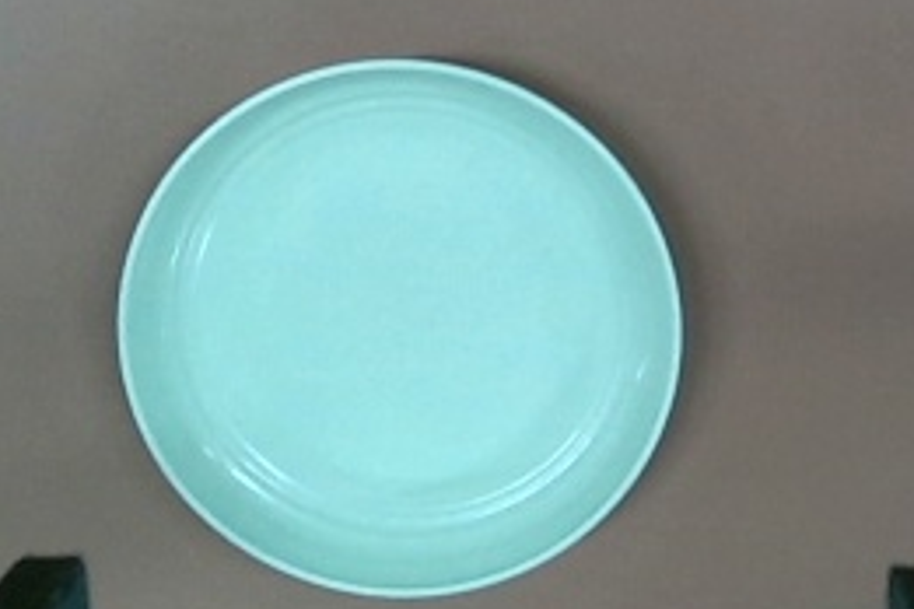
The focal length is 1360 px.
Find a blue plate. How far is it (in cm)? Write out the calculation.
Pixel: (397, 316)
Endpoints: (120, 327), (677, 327)
Size in pixels = 677 - 120 = 557 px
Physical size ≈ 19.6 cm
Distance from the camera = focal length * physical size / size in pixels = 1360 * 19.6 / 557 = 47.9 cm
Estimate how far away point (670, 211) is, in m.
0.495
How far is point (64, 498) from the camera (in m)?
0.510
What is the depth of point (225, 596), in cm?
51.9
